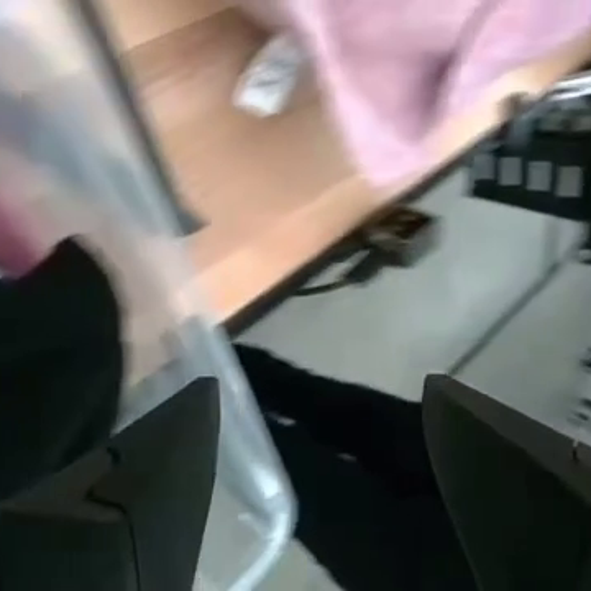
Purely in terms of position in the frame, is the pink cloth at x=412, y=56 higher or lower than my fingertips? Higher
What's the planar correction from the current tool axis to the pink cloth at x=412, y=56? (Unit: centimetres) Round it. Right by 7 cm and up by 8 cm
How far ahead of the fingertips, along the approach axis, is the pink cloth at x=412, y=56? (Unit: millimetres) 236 mm
